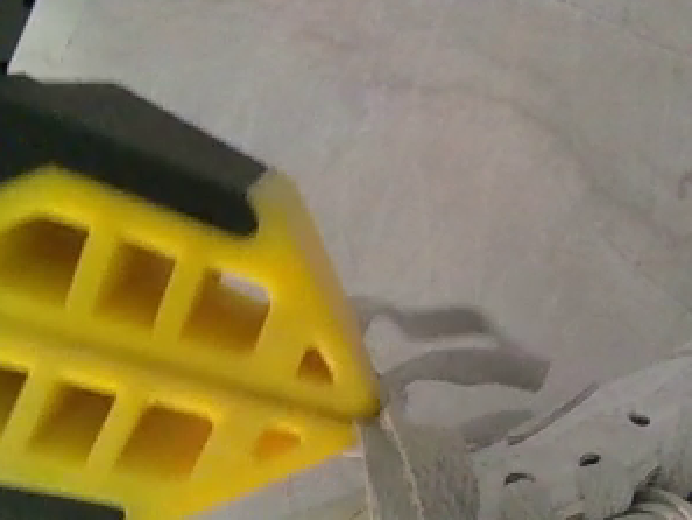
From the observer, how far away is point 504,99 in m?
0.322

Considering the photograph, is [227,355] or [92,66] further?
[92,66]

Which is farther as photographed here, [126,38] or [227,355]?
[126,38]

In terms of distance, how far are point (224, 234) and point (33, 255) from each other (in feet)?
0.077

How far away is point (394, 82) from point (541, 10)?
0.061 meters

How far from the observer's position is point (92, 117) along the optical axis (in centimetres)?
11.1

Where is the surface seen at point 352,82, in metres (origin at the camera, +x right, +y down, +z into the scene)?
(0.003, -0.070, 0.363)

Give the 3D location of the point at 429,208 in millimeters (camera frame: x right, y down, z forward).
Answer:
(29, -18, 315)

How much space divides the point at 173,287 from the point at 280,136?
10.13 inches

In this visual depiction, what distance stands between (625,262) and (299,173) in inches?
5.35

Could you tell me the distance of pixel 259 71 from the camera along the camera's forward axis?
1.291 ft

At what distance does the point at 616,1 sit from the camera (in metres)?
0.318

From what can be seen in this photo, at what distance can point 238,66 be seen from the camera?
1.320 feet

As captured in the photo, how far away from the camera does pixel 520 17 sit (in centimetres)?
33.7

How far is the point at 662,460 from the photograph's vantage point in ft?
0.480

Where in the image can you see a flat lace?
[432,479]

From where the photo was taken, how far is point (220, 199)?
11.4 cm

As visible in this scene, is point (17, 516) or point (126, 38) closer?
point (17, 516)
